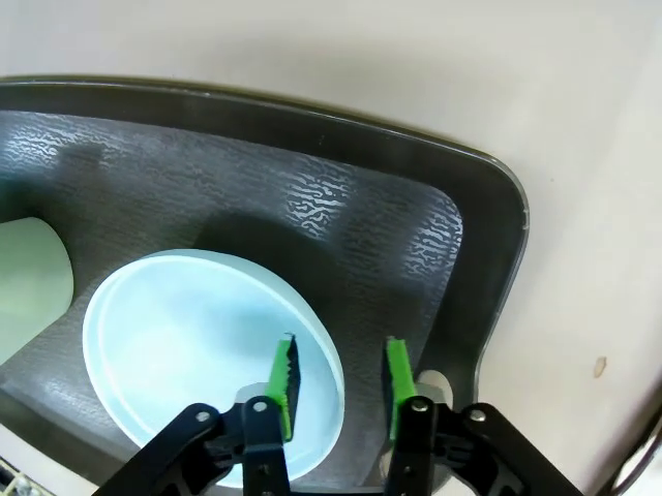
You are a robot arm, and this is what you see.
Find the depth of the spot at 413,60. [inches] about 5.7 inches
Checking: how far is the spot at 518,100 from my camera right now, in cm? about 14.3 centimeters
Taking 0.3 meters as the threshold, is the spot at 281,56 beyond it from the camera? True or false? false
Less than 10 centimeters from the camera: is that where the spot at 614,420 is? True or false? false
